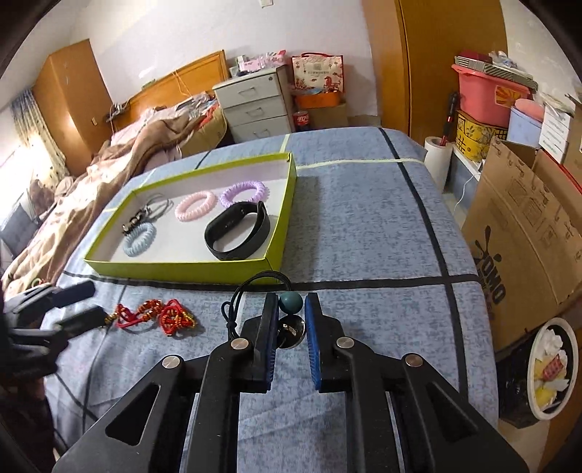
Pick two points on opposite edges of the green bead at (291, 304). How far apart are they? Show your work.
Physical size ≈ 1.2 cm
Edge pixels: (291, 291), (291, 314)
Apparent size = 314 − 291 = 23 px
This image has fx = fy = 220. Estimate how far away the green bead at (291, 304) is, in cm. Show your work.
Distance from the camera = focal length × physical size / apparent size = 220 × 1.2 / 23 = 11.5 cm
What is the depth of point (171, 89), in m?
1.334
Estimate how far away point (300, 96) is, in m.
1.247
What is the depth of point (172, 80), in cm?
128.0
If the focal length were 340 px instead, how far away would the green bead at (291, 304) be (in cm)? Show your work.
Distance from the camera = focal length × physical size / apparent size = 340 × 1.2 / 23 = 17.7 cm
